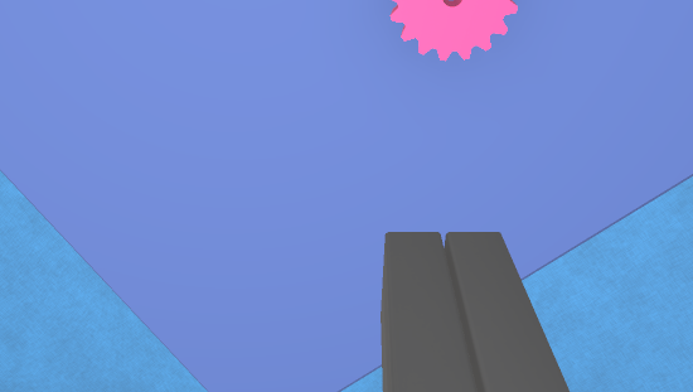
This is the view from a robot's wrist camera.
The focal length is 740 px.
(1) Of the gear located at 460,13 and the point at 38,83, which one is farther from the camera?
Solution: point at 38,83
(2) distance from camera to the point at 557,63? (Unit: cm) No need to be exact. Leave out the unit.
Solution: 30
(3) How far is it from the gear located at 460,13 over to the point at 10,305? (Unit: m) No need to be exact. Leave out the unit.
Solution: 1.07
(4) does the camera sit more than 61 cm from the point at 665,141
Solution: no
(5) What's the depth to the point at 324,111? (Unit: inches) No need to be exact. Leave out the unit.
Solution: 13
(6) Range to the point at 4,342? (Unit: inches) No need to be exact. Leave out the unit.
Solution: 46
